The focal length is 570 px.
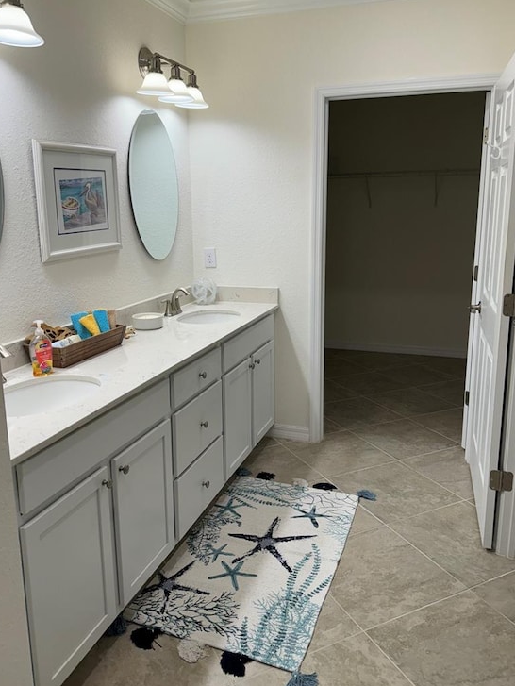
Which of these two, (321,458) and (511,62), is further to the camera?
(321,458)

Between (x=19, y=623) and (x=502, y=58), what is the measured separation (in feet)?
10.0

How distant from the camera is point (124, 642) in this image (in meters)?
1.98

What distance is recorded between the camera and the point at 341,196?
5.54 metres

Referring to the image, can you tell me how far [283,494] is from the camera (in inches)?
115

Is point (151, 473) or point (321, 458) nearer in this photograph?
point (151, 473)

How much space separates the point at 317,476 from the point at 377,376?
6.34ft

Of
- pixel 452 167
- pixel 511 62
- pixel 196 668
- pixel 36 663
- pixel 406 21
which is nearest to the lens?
pixel 36 663

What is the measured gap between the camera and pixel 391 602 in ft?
7.11

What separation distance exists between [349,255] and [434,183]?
1021 mm

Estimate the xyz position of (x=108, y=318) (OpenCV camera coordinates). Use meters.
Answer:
(-0.66, -0.11, 2.53)

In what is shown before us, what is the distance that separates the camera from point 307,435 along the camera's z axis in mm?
3553

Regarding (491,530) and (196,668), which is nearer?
(196,668)

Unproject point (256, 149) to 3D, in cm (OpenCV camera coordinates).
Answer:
(-1, -112, 327)

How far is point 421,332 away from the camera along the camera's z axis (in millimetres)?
5552

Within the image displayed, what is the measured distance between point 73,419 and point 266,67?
2.40 m

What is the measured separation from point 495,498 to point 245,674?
125cm

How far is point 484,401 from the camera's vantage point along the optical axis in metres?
2.66

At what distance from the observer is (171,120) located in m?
3.14

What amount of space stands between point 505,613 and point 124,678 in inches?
52.7

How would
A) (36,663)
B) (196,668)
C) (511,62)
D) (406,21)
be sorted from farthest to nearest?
(406,21), (511,62), (196,668), (36,663)

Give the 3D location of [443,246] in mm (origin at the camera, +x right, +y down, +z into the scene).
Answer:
(1736, -897, 5309)

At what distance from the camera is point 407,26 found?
2880mm
